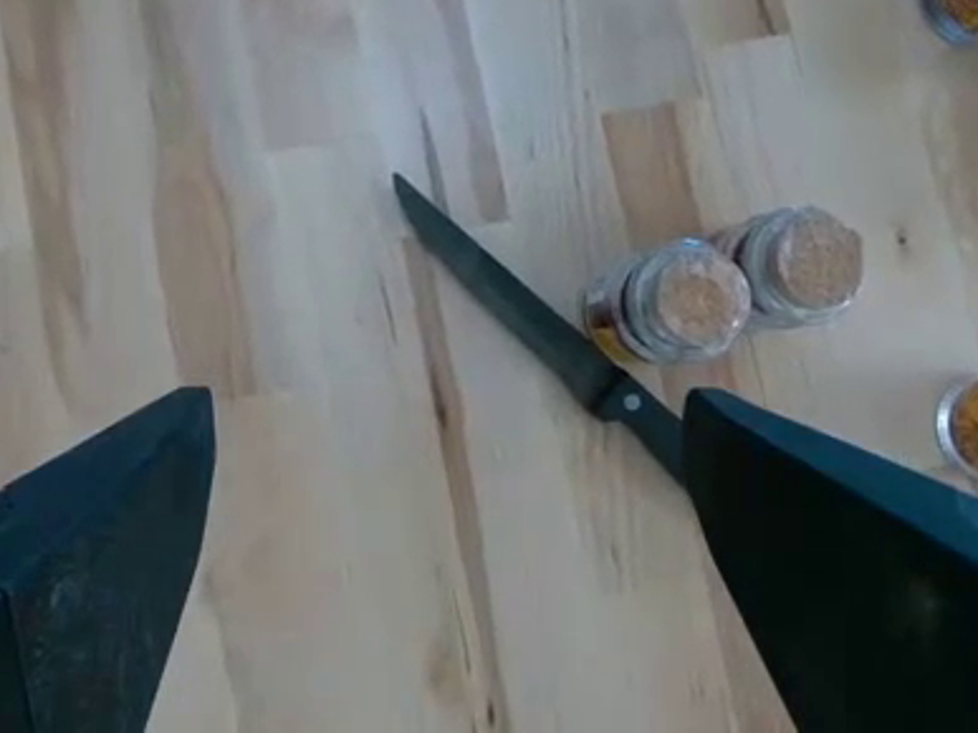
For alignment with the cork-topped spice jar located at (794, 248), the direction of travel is right.
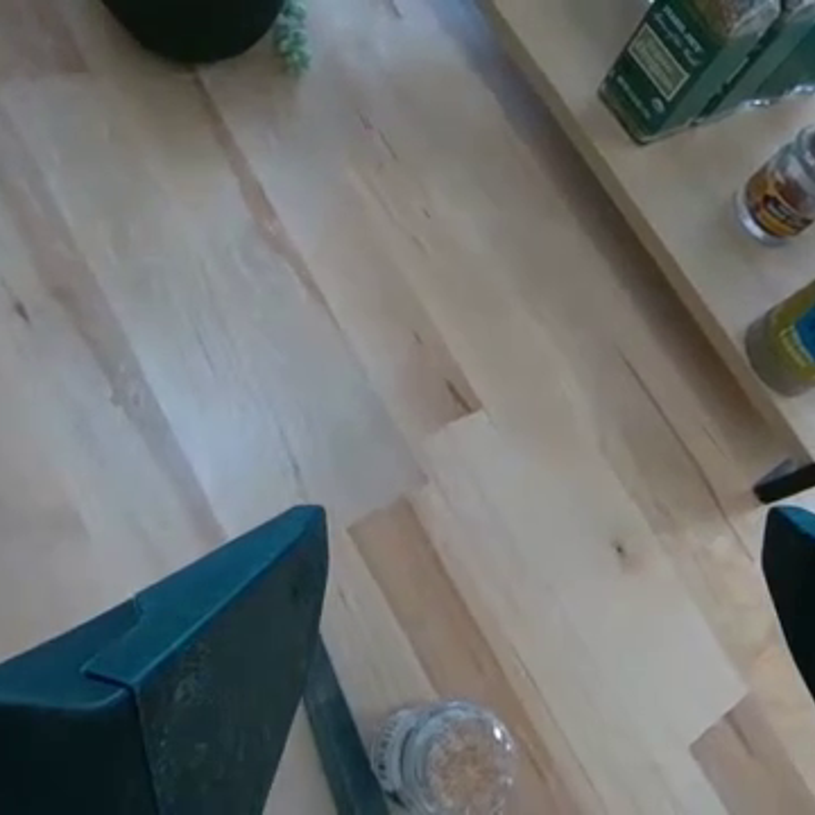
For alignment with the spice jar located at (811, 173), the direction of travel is right.
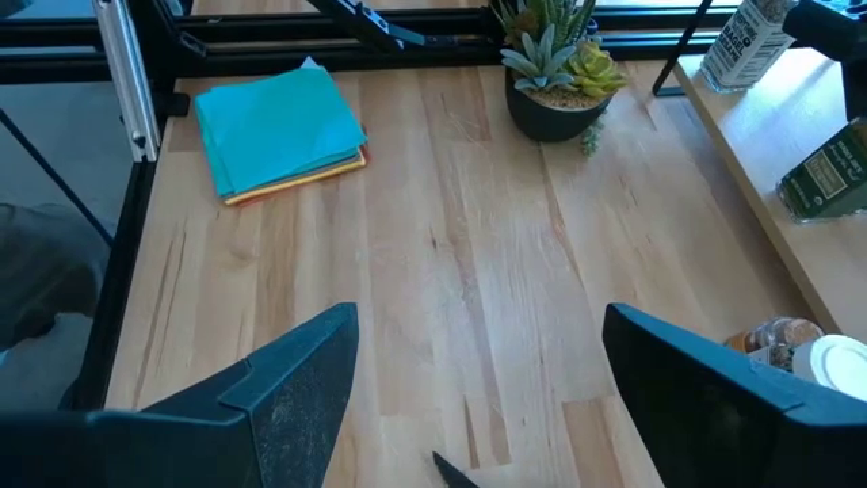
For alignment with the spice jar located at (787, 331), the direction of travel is right.
